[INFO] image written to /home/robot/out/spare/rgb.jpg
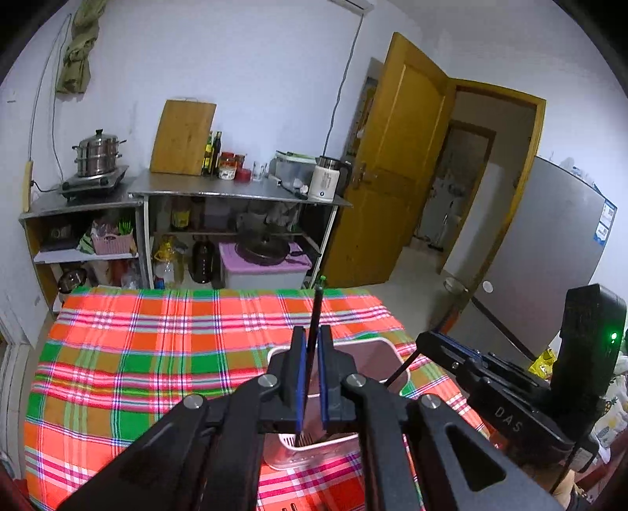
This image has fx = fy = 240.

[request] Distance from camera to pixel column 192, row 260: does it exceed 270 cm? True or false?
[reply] false
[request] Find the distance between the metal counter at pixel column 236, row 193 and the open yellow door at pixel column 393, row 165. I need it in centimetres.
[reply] 105.5 cm
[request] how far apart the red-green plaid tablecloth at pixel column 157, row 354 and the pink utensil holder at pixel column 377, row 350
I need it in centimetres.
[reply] 32.3 cm
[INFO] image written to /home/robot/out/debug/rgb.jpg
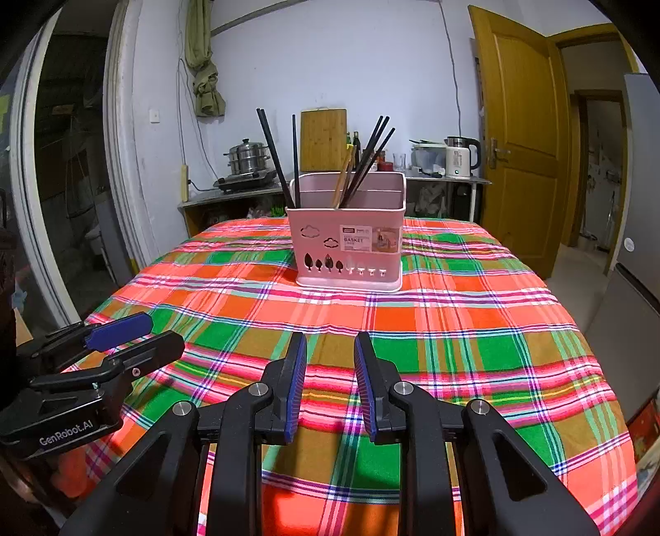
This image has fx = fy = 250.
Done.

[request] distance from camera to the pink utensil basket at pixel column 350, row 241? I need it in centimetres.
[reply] 30.2 cm
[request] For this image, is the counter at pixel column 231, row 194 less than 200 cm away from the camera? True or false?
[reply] true
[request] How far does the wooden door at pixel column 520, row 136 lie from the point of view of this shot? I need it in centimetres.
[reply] 103.4 cm
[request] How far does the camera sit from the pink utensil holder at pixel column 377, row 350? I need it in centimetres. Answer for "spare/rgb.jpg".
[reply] 27.3 cm
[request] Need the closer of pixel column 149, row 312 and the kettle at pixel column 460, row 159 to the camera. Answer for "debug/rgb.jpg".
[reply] pixel column 149, row 312
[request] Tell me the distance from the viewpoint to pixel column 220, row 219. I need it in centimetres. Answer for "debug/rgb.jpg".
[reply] 150.8 cm
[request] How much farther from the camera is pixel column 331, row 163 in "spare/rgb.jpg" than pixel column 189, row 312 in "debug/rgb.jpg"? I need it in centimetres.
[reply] 88.8 cm
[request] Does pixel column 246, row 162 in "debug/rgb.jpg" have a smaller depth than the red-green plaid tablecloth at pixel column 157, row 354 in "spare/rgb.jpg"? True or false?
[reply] false
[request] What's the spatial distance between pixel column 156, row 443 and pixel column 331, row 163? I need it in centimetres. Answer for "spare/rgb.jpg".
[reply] 130.5 cm
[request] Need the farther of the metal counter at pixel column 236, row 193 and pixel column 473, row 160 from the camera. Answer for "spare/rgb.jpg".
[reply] pixel column 473, row 160
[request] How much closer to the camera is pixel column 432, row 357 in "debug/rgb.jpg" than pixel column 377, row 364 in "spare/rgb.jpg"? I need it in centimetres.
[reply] 5.9 cm
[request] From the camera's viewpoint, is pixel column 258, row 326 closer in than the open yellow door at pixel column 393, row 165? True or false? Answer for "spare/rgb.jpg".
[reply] true
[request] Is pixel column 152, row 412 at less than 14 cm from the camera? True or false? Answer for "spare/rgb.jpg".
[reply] false
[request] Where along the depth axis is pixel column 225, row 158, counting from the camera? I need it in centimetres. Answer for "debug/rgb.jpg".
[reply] 161.4 cm
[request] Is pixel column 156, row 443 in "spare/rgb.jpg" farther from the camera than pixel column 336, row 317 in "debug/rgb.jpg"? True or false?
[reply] false
